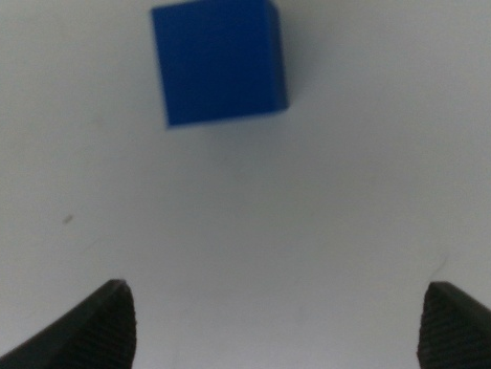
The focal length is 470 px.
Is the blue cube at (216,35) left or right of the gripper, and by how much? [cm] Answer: Roughly 2.3 cm left for the blue cube at (216,35).
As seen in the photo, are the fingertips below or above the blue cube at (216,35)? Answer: In the photo, the fingertips are below the blue cube at (216,35).
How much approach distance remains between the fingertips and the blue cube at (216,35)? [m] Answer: 0.116 m along the approach axis.
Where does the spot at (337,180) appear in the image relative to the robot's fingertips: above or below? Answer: The spot at (337,180) appears above the robot's fingertips in the image.
